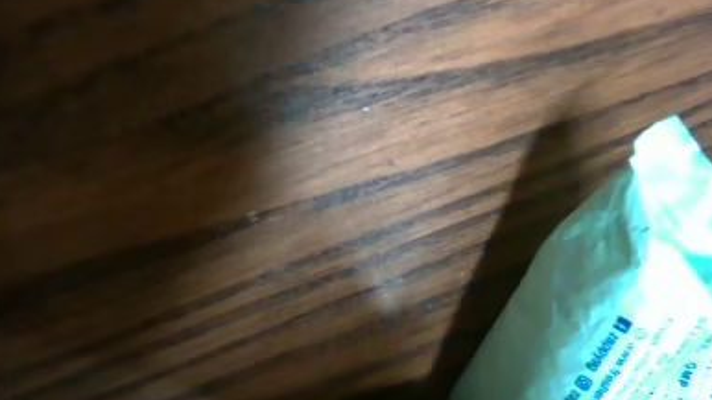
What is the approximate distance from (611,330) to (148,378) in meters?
0.06

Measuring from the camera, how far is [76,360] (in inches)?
2.97

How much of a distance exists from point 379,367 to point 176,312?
0.03 meters

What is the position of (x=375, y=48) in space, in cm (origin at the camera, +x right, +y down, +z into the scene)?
(0.2, -1.8, 7.3)

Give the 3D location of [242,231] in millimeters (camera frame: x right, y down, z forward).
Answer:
(-14, 4, 76)

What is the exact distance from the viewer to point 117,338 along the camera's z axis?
76 mm

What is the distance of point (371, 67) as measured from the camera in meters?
0.07

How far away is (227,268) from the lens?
77 mm

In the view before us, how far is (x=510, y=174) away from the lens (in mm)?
86

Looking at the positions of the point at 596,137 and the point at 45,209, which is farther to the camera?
the point at 596,137

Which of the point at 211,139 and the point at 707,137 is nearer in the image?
the point at 211,139

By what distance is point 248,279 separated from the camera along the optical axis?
7.9 centimetres

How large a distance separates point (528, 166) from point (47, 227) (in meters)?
0.06

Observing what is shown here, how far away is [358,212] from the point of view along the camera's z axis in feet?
0.26

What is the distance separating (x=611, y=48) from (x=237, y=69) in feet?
0.17

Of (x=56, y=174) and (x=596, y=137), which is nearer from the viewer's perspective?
(x=56, y=174)

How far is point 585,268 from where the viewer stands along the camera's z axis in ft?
0.25

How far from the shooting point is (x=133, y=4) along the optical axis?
0.06m

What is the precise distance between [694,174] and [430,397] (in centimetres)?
5.3

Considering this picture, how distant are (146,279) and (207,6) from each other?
3.3 centimetres

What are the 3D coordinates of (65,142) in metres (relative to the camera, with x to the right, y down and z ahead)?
(-0.031, -0.006, 0.066)
